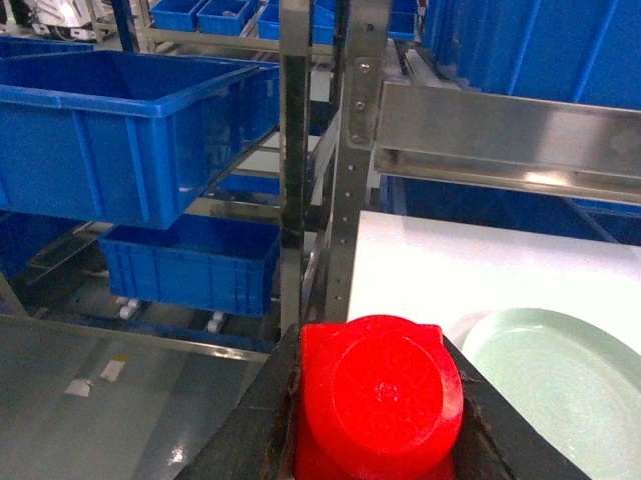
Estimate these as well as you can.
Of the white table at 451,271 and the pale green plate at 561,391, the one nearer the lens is the pale green plate.
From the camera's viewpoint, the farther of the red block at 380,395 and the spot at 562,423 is the spot at 562,423.
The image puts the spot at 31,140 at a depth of 49 cm.
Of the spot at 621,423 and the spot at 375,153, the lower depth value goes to the spot at 621,423.
